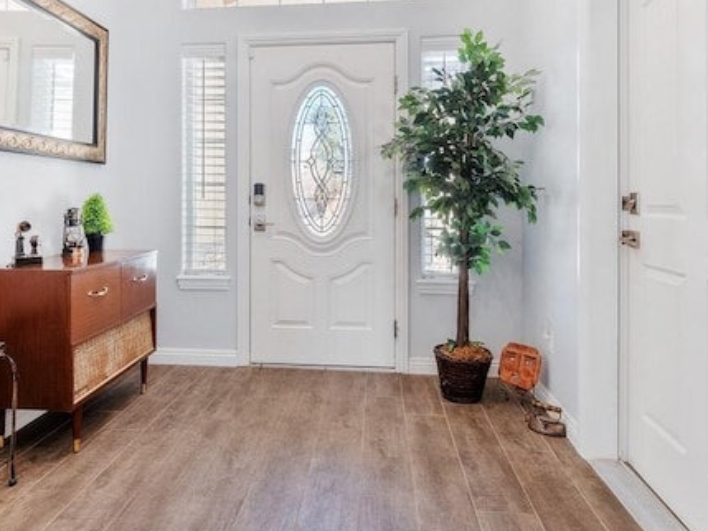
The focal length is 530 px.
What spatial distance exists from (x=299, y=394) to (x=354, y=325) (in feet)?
2.04

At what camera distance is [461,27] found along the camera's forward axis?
3217 millimetres

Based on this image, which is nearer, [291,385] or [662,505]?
[662,505]

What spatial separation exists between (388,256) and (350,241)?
25 cm

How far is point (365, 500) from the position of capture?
197 cm

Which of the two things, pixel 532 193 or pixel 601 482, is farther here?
pixel 532 193

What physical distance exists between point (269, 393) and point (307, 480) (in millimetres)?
966

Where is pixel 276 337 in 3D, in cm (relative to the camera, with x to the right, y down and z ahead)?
(-51, 46, 345)

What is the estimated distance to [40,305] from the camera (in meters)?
2.08

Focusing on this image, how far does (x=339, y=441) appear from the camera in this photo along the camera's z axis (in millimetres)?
2447

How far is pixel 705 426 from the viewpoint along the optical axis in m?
1.76

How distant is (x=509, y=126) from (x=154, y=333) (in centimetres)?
226

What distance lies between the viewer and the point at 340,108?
3.28m

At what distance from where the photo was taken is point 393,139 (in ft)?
9.71

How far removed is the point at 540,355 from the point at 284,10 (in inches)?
100

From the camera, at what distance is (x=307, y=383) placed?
10.5 ft

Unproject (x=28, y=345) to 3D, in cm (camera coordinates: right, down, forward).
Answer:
(-135, 33, 210)

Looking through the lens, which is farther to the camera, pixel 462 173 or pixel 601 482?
pixel 462 173

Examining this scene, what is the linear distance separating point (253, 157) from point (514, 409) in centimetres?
210

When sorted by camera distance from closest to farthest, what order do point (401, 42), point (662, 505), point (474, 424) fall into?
point (662, 505), point (474, 424), point (401, 42)

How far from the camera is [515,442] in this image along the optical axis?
2.49 m

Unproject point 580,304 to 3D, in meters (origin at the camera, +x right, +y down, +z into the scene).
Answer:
(0.94, 0.15, 2.33)

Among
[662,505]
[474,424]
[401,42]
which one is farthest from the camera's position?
[401,42]
